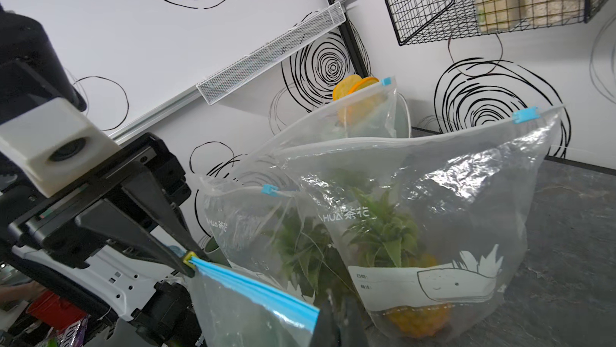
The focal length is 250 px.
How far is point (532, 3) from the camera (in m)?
0.27
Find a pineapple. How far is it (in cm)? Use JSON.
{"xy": [384, 234], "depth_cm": 27.1}
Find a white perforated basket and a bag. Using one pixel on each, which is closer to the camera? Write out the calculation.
White perforated basket: at (223, 82), depth ≈ 66.2 cm
Bag: at (422, 203), depth ≈ 24.2 cm
Comparison: 24.2 < 66.2
Closer to the camera: bag
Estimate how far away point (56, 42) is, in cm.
55.3
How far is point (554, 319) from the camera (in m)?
0.32
